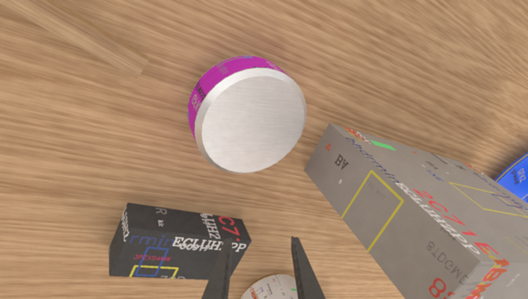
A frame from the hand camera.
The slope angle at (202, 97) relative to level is 88°.
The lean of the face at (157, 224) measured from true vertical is 0°.
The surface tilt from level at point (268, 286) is 90°.
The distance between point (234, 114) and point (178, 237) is 115 mm.
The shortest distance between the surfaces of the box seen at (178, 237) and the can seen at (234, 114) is 64 mm.
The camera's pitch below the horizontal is 51°.
